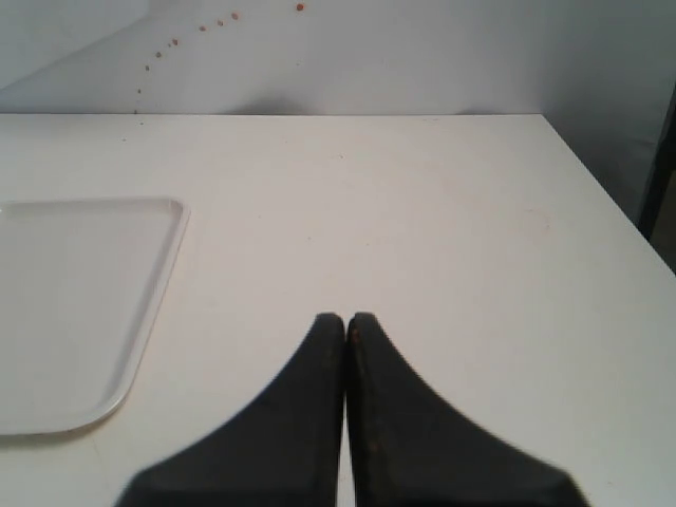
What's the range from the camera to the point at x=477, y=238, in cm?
48.7 cm
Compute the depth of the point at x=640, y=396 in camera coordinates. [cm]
33.6 cm
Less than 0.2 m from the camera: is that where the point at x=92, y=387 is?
no
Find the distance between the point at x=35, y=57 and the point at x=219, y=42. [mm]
252 mm
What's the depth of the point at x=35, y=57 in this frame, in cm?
71.2 cm
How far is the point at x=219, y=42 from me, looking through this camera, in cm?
70.0 cm
